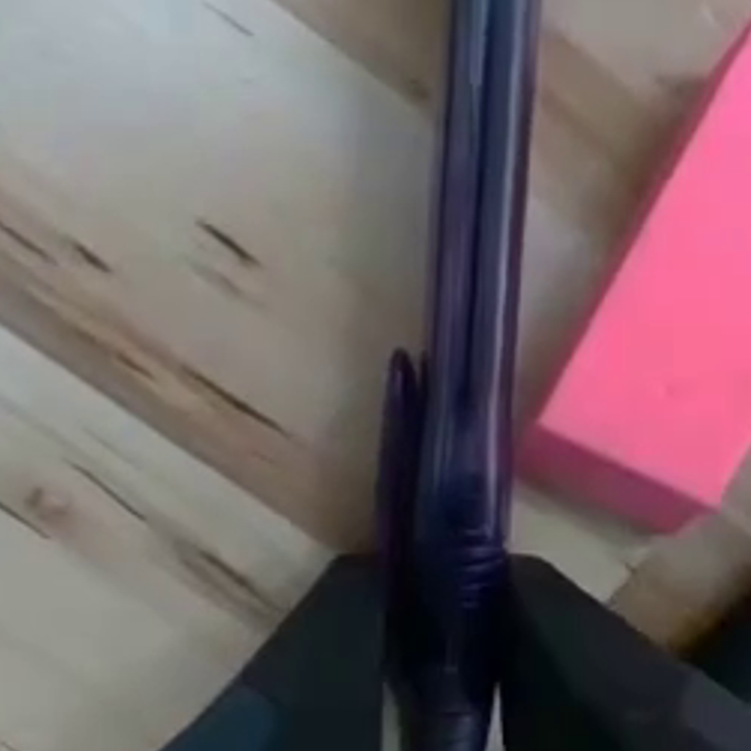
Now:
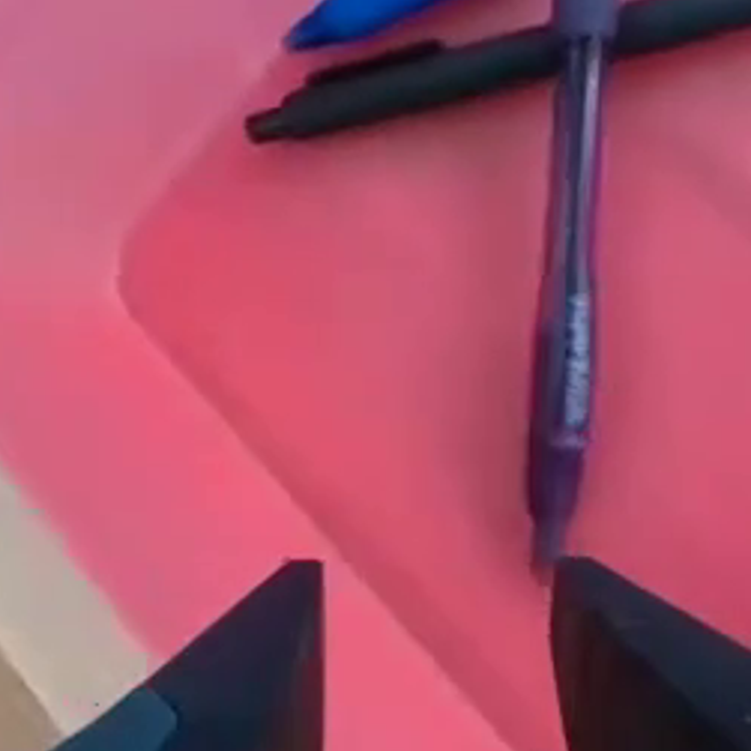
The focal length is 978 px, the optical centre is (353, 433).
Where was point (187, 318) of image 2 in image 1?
out of view
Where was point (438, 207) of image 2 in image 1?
out of view
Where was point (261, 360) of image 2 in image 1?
out of view
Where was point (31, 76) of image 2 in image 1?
out of view
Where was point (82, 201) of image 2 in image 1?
out of view
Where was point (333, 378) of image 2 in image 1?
out of view
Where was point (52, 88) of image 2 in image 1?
out of view
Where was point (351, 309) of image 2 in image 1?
out of view
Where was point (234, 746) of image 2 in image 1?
on the gripper
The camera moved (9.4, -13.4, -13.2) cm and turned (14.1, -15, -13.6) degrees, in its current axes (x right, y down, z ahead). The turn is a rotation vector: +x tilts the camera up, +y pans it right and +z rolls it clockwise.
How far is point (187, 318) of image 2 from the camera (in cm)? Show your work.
Same point in image 1: out of view, so can't triangulate
Depth by eye ≈ 21.0 cm
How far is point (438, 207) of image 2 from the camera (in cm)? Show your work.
Same point in image 1: out of view, so can't triangulate
Depth by eye ≈ 19.3 cm
